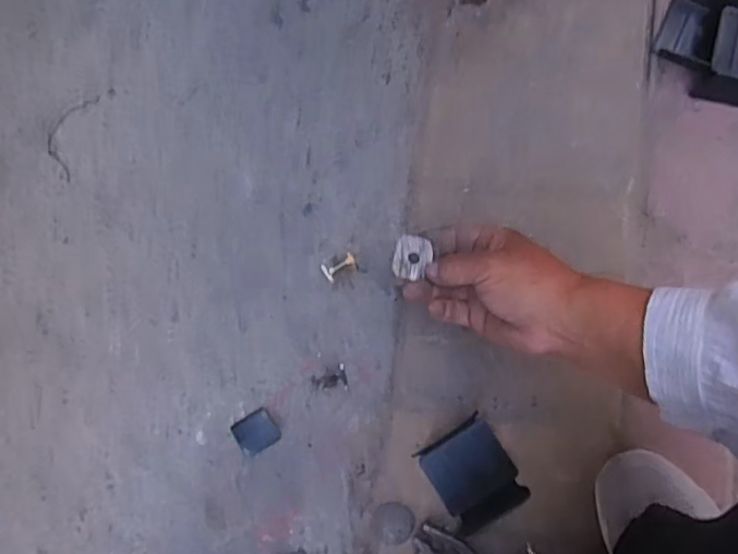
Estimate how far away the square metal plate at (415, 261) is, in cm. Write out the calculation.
Edge pixels: (411, 234), (411, 282)
True size ≈ 3.7 cm
Apparent size = 282 - 234 = 48 px
Focal length ≈ 620 px
Distance = focal length * true size / apparent size = 620 * 3.7 / 48 = 47.8 cm
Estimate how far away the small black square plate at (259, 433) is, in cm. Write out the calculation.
Edge pixels: (237, 443), (275, 419)
True size ≈ 4.0 cm
Apparent size = sqrt((275 - 237)^2 + (443 - 419)^2) = 45 px
Distance = focal length * true size / apparent size = 620 * 4.0 / 45 = 55.1 cm
